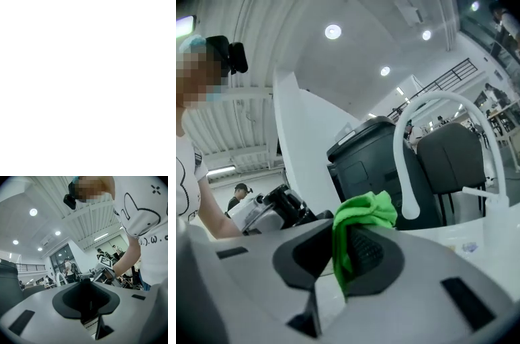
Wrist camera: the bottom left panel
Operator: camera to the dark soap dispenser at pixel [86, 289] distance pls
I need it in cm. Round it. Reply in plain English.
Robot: The camera sees the dark soap dispenser at pixel [86, 289] at a depth of 9 centimeters.
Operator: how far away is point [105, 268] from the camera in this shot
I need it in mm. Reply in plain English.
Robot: The depth of point [105, 268] is 187 millimeters.
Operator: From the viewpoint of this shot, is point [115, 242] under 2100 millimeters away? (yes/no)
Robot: no
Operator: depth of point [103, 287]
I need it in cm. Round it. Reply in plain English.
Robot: Looking through the camera, point [103, 287] is about 7 centimeters away.
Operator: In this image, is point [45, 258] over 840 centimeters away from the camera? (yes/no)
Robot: no
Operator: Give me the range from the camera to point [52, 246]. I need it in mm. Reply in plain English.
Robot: The distance between the lens and point [52, 246] is 4848 millimeters.
